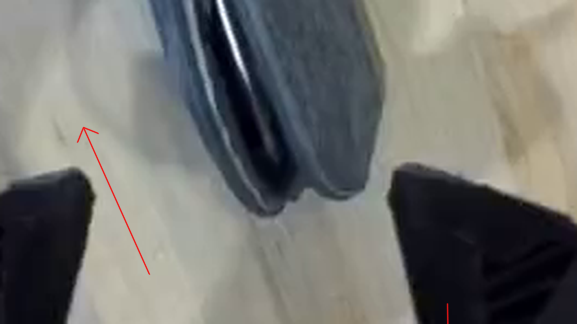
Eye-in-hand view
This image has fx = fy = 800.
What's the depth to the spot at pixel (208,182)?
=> 0.41 metres.
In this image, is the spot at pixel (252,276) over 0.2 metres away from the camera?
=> Yes.
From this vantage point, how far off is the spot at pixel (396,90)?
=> 0.39 metres.
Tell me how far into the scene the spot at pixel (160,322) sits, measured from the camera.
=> 0.44 metres.
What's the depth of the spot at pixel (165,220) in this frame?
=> 0.42 metres.
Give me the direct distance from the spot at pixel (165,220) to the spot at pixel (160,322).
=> 0.06 metres.
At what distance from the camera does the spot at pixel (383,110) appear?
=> 0.40 metres.
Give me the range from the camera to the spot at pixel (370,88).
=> 0.36 metres.
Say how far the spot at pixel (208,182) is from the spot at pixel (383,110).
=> 0.10 metres.
